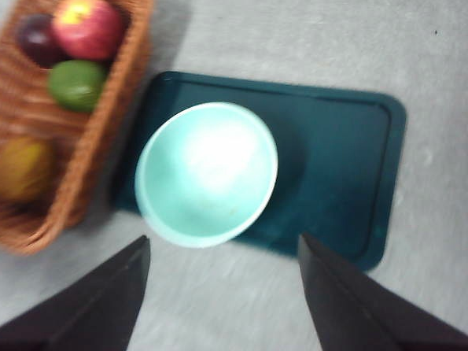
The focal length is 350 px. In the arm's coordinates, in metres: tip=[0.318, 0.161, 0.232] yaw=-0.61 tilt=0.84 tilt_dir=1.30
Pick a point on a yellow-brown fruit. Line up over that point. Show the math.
Yellow-brown fruit: at (20, 168)
Going straight down, the gripper lands at: (304, 287)
Gap right in the image ≈ -0.259 m
Gap up in the image ≈ 0.111 m
Image right, in the arm's axes = (cos(yaw), sin(yaw)) = (cos(-0.61), sin(-0.61)) = (0.820, -0.573)
Image up, in the arm's axes = (-sin(yaw), cos(yaw)) = (0.573, 0.820)
Move = gap right * image right + gap up * image up = -0.259 * (0.820, -0.573) + 0.111 * (0.573, 0.820) = (-0.149, 0.239) m
New position = tip + move = (0.318, 0.161) + (-0.149, 0.239) = (0.169, 0.400) m
Length of the move = sqrt((-0.149)^2 + 0.239^2) = 0.282 m
Lined up before moving (within 0.02 m)? 0.282 >= 0.02, so no
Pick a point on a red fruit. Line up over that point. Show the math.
Red fruit: at (86, 26)
Going straight down, the gripper lands at: (304, 287)
Gap right in the image ≈ -0.189 m
Gap up in the image ≈ 0.252 m
Image right, in the arm's axes = (cos(yaw), sin(yaw)) = (cos(-0.61), sin(-0.61)) = (0.820, -0.573)
Image up, in the arm's axes = (-sin(yaw), cos(yaw)) = (0.573, 0.820)
Move = gap right * image right + gap up * image up = -0.189 * (0.820, -0.573) + 0.252 * (0.573, 0.820) = (-0.011, 0.315) m
New position = tip + move = (0.318, 0.161) + (-0.011, 0.315) = (0.307, 0.476) m
Length of the move = sqrt((-0.011)^2 + 0.315^2) = 0.315 m
Lined up before moving (within 0.02 m)? 0.315 >= 0.02, so no
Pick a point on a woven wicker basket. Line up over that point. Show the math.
Woven wicker basket: at (115, 107)
Going straight down, the gripper lands at: (304, 287)
Gap right in the image ≈ -0.170 m
Gap up in the image ≈ 0.173 m
Image right, in the arm's axes = (cos(yaw), sin(yaw)) = (cos(-0.61), sin(-0.61)) = (0.820, -0.573)
Image up, in the arm's axes = (-sin(yaw), cos(yaw)) = (0.573, 0.820)
Move = gap right * image right + gap up * image up = -0.170 * (0.820, -0.573) + 0.173 * (0.573, 0.820) = (-0.040, 0.239) m
New position = tip + move = (0.318, 0.161) + (-0.040, 0.239) = (0.278, 0.400) m
Length of the move = sqrt((-0.040)^2 + 0.239^2) = 0.242 m
Lined up before moving (within 0.02 m)? 0.242 >= 0.02, so no
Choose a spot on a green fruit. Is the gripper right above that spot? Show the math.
Green fruit: at (77, 86)
Going straight down, the gripper lands at: (304, 287)
Gap right in the image ≈ -0.203 m
Gap up in the image ≈ 0.193 m
Image right, in the arm's axes = (cos(yaw), sin(yaw)) = (cos(-0.61), sin(-0.61)) = (0.820, -0.573)
Image up, in the arm's axes = (-sin(yaw), cos(yaw)) = (0.573, 0.820)
Move = gap right * image right + gap up * image up = -0.203 * (0.820, -0.573) + 0.193 * (0.573, 0.820) = (-0.056, 0.275) m
New position = tip + move = (0.318, 0.161) + (-0.056, 0.275) = (0.262, 0.436) m
Length of the move = sqrt((-0.056)^2 + 0.275^2) = 0.281 m
Lined up (within 0.02 m)? 0.281 >= 0.02, so no
